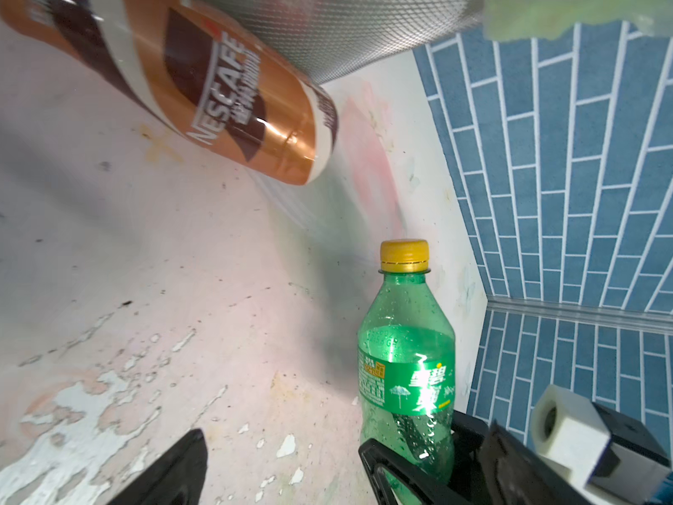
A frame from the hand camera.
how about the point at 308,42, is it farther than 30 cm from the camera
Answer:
no
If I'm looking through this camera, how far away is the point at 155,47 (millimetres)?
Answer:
approximately 123 mm
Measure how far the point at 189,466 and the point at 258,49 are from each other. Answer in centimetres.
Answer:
approximately 16.4 cm
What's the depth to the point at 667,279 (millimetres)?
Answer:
approximately 554 mm
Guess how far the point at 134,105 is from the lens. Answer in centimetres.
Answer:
approximately 15.7 cm
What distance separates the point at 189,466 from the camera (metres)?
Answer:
approximately 0.080 m
